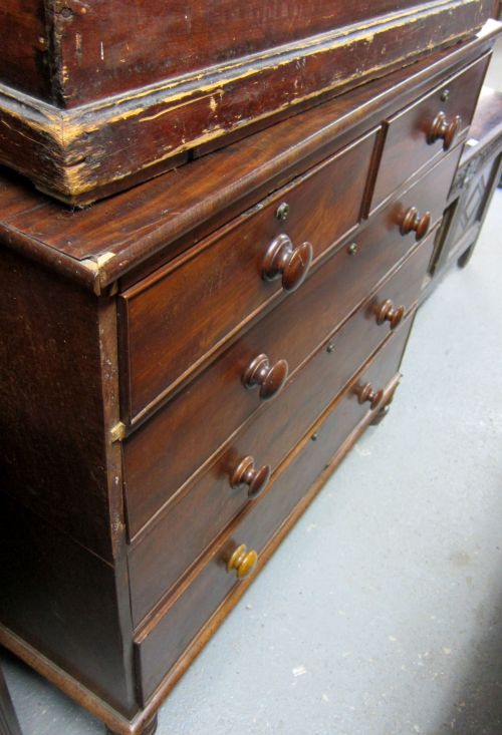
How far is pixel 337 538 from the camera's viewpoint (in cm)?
142

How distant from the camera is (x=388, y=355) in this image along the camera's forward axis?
4.78 feet

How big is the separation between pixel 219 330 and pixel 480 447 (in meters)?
1.18

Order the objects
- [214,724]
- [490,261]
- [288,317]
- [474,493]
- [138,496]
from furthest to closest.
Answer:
[490,261], [474,493], [214,724], [288,317], [138,496]

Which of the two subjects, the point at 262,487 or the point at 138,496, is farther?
the point at 262,487

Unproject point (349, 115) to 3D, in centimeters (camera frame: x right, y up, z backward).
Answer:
(10, 27, -73)

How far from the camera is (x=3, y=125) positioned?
1.62 feet

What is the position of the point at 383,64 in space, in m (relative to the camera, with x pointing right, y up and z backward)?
(0.16, 0.36, -0.83)

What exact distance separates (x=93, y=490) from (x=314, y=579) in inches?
31.2

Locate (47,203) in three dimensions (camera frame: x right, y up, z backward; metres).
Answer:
(-0.15, 0.12, -0.52)

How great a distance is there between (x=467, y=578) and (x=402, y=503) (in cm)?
21

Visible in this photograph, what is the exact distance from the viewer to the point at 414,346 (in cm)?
196

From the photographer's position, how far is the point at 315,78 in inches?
27.7

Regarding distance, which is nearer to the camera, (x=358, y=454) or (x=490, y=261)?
(x=358, y=454)

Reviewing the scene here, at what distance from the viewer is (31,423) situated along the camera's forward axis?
0.66 meters

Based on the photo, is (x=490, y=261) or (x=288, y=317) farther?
(x=490, y=261)

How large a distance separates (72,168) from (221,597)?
80cm

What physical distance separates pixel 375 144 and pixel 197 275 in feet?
1.30

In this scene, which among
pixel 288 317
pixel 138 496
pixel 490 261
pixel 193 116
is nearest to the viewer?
pixel 193 116

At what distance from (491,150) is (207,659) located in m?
1.52

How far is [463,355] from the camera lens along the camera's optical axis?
1.96 m

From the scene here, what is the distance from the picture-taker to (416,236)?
118 centimetres

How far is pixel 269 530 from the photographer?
121 cm
